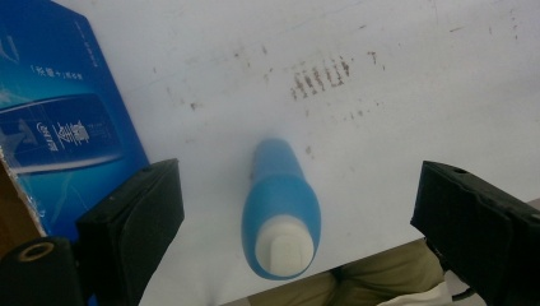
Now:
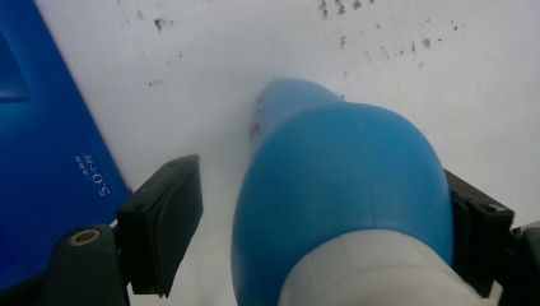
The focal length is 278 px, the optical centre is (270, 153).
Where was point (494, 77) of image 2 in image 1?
[406, 132]
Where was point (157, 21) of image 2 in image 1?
[192, 104]
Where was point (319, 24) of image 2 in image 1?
[291, 104]
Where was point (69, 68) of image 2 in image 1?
[137, 133]
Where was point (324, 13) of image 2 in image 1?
[294, 97]
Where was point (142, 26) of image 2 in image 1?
[183, 108]
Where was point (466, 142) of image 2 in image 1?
[393, 174]
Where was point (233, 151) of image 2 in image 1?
[239, 183]
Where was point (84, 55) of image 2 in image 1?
[147, 125]
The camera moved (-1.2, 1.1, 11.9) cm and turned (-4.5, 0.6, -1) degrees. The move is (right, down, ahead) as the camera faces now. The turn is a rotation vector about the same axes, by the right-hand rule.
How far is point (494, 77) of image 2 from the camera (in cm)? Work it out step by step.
In image 1: (406, 132)
Lens distortion: small
Without the rotation = (406, 132) rotated by (4.5, -0.6, 1) degrees = (404, 112)
Parallax in x = 404 − 494 = -90 px
Pixels from centre = 404 − 270 = 134 px
Depth = (focal length × move right − pixels from centre × move ahead) / parallax = (278 × (-1.2) − 134 × 11.9) / (-90) = (-333.6 − 1594.6) / (-90) = -1928.2 / (-90) = 21.4 cm
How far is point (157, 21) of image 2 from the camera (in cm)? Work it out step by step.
In image 1: (192, 104)
Lens distortion: small
Without the rotation = (192, 104) rotated by (4.5, -0.6, 1) degrees = (189, 80)
Parallax in y = 80 − 21 = 59 px
Pixels from centre = 80 − 153 = -73 px
Depth = (focal length × move down − pixels from centre × move ahead) / parallax = (278 × 1.1 − (-73) × 11.9) / 59 = (305.8 − (-868.7)) / 59 = 1174.5 / 59 = 19.9 cm
